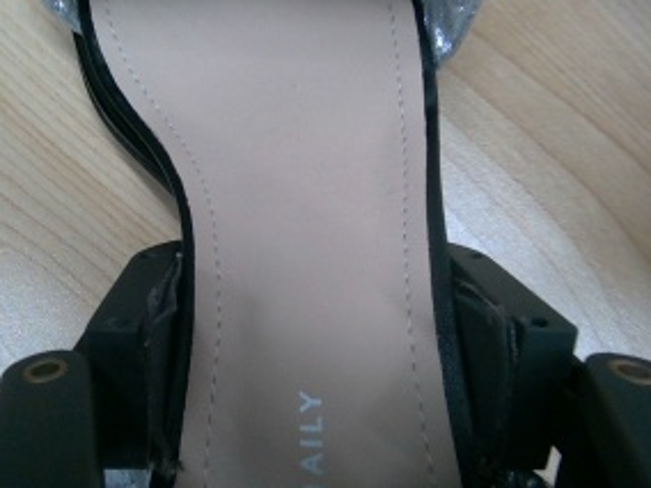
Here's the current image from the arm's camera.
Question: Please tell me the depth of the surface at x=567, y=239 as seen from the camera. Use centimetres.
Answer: It's 13.2 centimetres away.

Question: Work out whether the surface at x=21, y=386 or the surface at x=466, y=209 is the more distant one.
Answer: It would be the surface at x=466, y=209.

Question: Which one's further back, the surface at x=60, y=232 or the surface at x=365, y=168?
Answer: The farther one is the surface at x=60, y=232.

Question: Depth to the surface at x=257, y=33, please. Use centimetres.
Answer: I'd estimate 10.1 centimetres.

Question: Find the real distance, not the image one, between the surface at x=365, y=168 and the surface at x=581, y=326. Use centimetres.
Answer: Approximately 7.5 centimetres.

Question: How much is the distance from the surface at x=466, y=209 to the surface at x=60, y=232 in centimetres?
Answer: Somewhere around 10.5 centimetres.

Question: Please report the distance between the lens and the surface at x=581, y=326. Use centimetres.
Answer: Its depth is about 13.0 centimetres.

